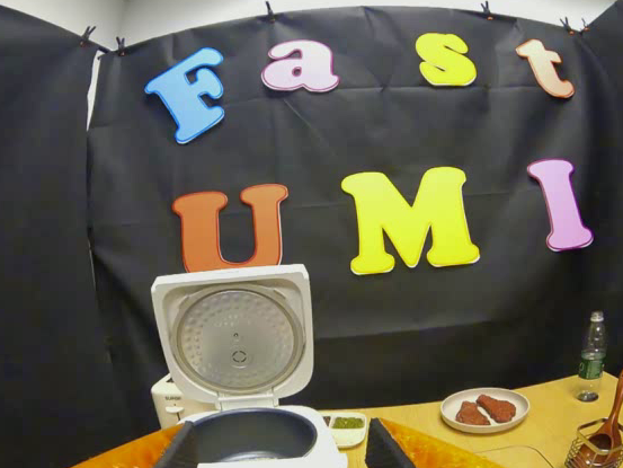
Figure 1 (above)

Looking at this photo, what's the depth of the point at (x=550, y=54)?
about 94.4 cm
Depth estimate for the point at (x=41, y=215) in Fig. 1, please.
about 77.4 cm
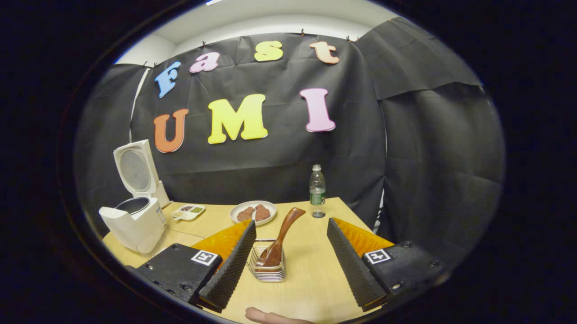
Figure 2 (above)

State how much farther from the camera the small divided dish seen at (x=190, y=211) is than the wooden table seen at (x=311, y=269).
about 30.3 cm
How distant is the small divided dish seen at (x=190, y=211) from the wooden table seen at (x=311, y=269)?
about 62.8 cm
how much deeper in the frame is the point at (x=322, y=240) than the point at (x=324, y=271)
about 13.2 cm
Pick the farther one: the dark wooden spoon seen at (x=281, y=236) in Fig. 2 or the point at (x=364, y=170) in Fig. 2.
the point at (x=364, y=170) in Fig. 2
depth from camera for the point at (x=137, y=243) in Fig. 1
about 95.1 cm
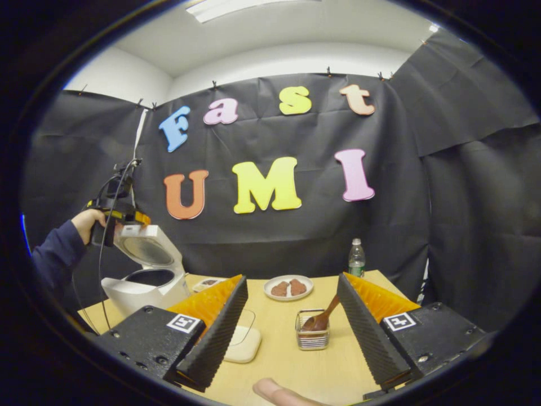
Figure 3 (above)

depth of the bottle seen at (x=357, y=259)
about 57.0 cm
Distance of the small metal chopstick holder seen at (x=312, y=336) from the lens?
about 28.1 cm
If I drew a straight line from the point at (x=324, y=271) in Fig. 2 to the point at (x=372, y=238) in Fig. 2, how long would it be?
about 27.3 cm
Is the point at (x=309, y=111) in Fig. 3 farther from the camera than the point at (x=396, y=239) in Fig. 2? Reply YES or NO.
YES
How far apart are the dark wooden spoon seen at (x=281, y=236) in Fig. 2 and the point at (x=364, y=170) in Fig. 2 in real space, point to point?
about 76.6 cm
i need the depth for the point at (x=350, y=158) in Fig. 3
about 87.3 cm
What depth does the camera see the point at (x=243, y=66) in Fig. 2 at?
about 70.5 cm
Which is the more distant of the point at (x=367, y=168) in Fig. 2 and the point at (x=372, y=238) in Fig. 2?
the point at (x=367, y=168) in Fig. 2
